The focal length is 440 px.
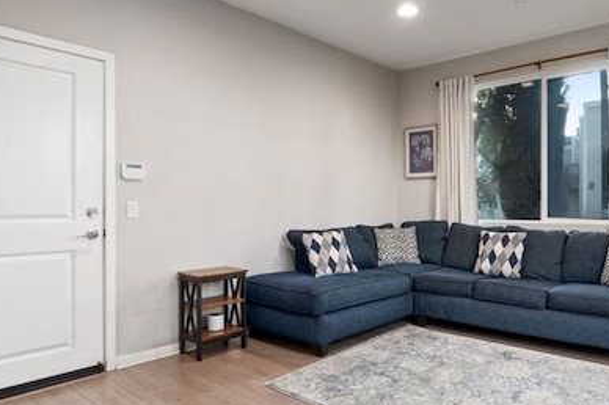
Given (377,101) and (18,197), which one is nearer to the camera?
(18,197)

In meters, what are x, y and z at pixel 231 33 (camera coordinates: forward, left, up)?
(3.94, 0.57, 1.41)

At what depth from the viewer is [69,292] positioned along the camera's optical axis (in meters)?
3.10

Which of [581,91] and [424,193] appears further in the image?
[424,193]

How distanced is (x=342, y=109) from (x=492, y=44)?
171 cm

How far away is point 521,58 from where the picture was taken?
169 inches

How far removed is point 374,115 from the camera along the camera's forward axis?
527 centimetres

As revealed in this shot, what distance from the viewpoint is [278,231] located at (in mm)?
4248

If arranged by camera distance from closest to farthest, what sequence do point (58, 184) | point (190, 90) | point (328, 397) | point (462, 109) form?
point (328, 397)
point (58, 184)
point (190, 90)
point (462, 109)

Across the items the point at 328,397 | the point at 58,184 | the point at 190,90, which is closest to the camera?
the point at 328,397

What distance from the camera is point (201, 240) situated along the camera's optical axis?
3709mm

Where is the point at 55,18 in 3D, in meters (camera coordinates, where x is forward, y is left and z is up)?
(3.10, 1.50, 1.14)

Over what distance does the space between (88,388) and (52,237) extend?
0.95 m

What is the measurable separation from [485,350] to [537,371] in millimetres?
478

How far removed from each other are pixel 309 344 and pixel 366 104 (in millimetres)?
2923

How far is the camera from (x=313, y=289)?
3.32m

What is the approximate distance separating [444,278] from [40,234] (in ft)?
9.79

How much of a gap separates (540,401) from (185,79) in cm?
331

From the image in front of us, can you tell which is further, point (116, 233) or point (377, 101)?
point (377, 101)

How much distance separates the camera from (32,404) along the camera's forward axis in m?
2.72

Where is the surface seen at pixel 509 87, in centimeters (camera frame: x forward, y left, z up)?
(454, -223, 125)

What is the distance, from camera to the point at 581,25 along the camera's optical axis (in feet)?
12.4

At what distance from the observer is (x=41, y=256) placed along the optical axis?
300 cm
